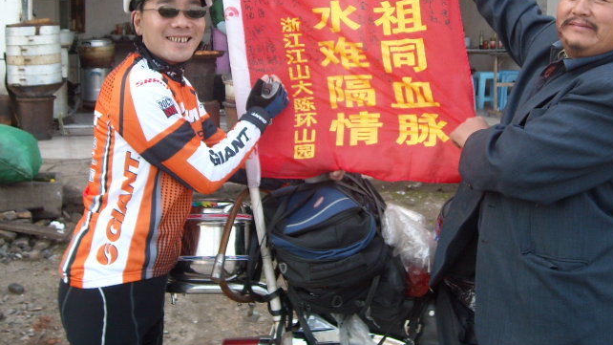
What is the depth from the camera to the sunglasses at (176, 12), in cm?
254.9
